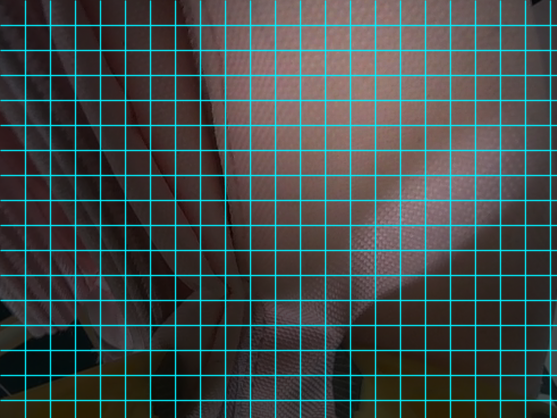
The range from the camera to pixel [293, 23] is 2.5in.
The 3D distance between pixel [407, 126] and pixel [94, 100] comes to 2.1in.
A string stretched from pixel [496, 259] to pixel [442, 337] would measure 0.7in.
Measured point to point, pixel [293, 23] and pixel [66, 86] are 1.6in apart.
